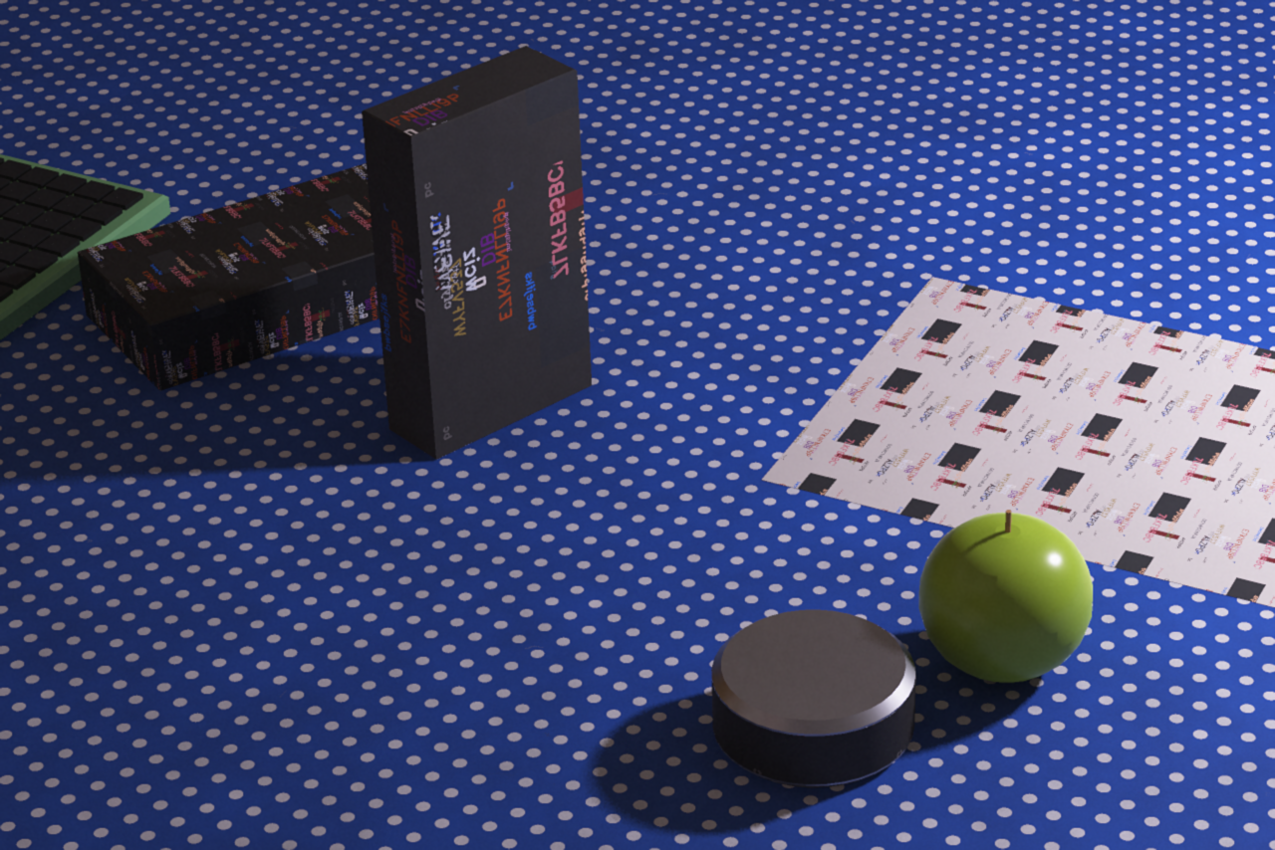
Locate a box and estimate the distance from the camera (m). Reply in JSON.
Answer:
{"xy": [237, 280], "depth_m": 1.622}

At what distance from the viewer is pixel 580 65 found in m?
1.91

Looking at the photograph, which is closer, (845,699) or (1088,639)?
(845,699)

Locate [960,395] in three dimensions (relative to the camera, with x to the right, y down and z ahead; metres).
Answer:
(0.158, -0.014, 1.581)

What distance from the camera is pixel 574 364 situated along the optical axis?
62.37 inches

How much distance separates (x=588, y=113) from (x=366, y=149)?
14.95 inches

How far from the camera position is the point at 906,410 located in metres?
1.57

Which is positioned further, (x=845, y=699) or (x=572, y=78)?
(x=572, y=78)

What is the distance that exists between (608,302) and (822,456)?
18.4 centimetres

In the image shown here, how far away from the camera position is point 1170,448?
153.5 cm

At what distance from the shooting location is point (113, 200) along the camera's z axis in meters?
1.75

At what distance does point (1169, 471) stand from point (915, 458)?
11.9 cm

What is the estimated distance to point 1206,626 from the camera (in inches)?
55.65

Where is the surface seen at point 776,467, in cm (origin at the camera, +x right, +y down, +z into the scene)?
(6.6, 2.0, 153.2)

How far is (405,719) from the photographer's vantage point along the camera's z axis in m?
1.38

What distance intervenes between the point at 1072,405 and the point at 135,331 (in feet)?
1.53

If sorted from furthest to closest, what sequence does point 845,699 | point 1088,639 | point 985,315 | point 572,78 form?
point 985,315, point 572,78, point 1088,639, point 845,699

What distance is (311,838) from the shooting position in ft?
4.30
